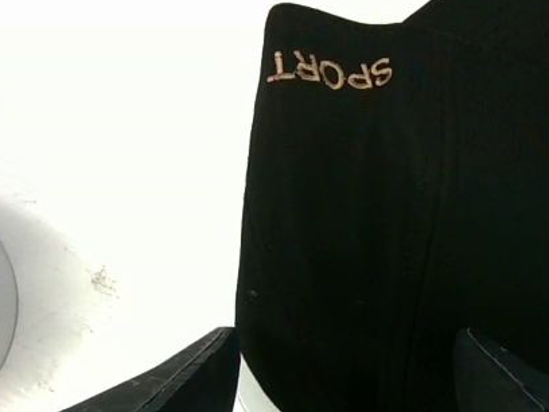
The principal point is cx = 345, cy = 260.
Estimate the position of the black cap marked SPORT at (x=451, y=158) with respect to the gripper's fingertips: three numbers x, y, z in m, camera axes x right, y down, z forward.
(0.035, -0.049, 0.010)
